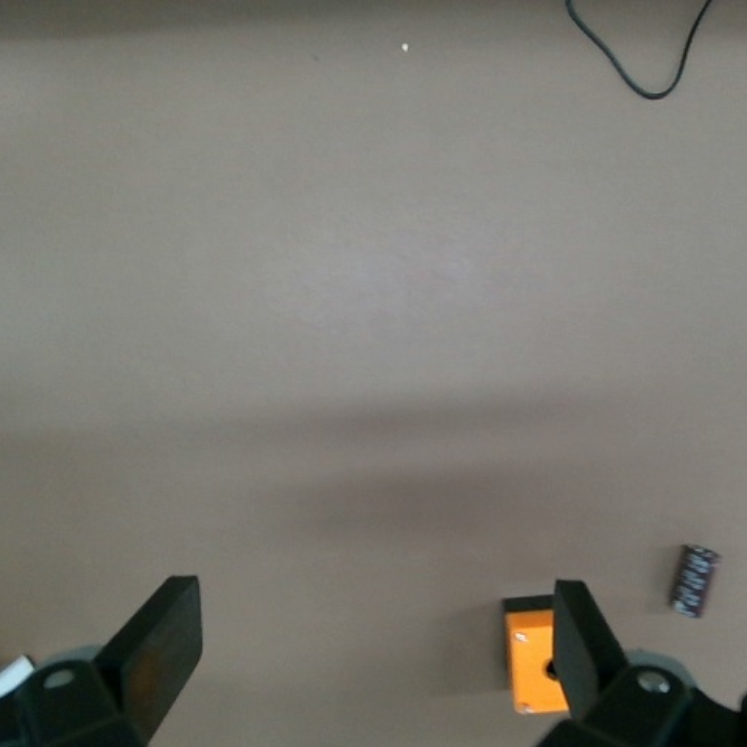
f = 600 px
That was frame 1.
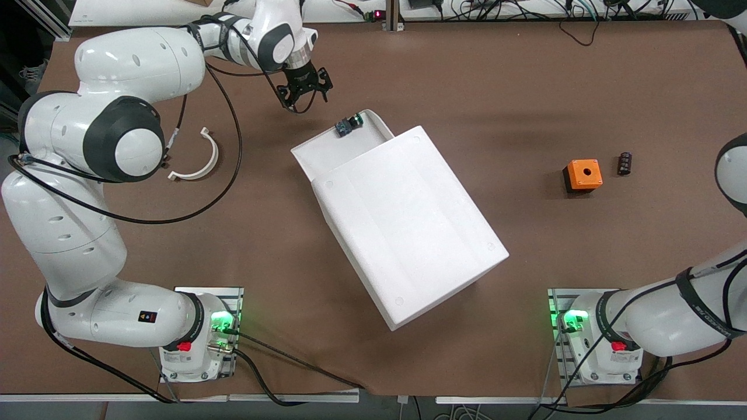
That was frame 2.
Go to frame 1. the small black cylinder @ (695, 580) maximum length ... 7 centimeters
